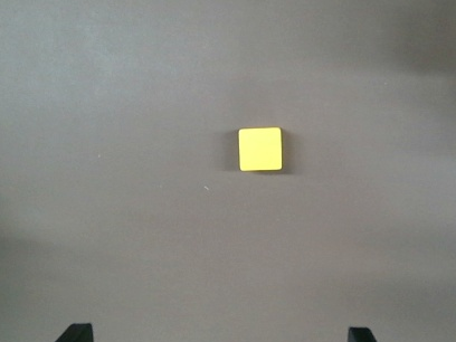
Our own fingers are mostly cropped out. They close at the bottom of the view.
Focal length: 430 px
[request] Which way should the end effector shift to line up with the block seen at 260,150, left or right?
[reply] right
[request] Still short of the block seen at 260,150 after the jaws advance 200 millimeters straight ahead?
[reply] yes
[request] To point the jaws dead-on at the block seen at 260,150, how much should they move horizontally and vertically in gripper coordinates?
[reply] right: 23 millimeters, up: 55 millimeters
